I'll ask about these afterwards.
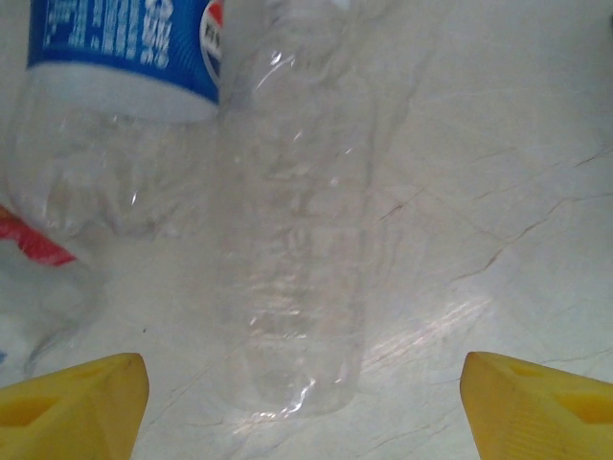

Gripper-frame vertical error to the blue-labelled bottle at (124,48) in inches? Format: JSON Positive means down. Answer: {"down_in": -2.9}
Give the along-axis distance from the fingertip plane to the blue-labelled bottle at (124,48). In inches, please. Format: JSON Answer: {"estimate_in": 1.6}
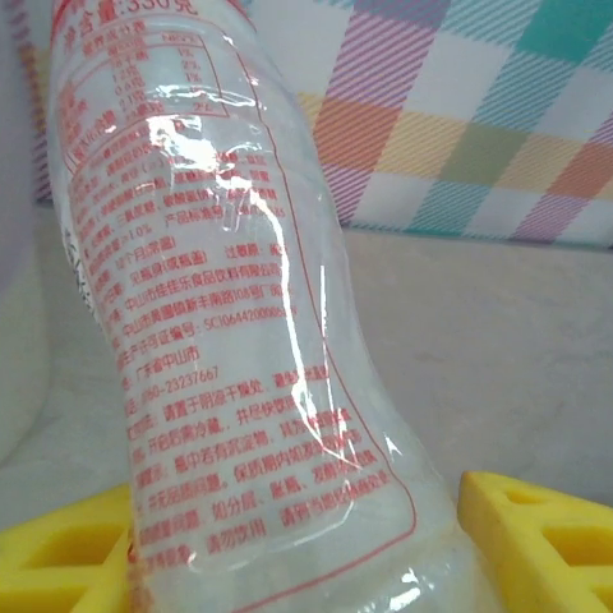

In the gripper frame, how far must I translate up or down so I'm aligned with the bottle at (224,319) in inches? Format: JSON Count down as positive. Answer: {"down_in": -1.6}
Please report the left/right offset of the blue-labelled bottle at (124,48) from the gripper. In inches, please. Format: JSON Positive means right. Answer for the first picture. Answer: {"right_in": -1.9}
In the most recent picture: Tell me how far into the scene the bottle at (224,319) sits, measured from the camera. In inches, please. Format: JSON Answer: {"estimate_in": 2.7}
